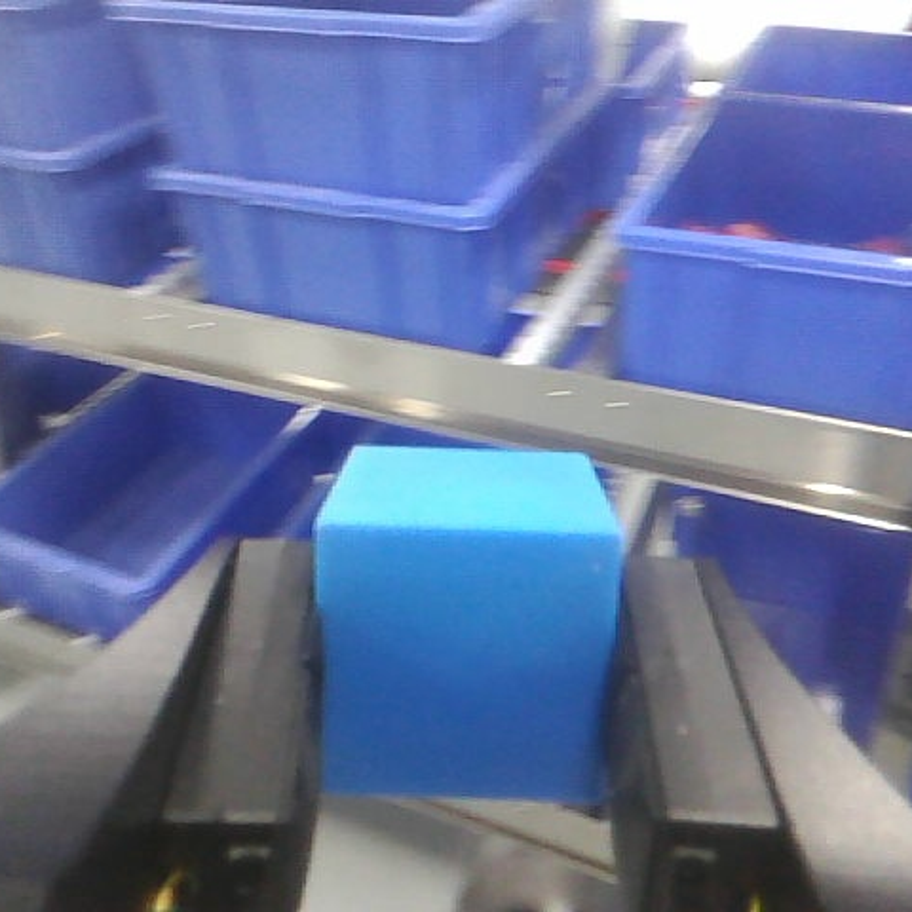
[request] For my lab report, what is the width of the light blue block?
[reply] About 3.3 centimetres
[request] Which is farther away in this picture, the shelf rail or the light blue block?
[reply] The shelf rail
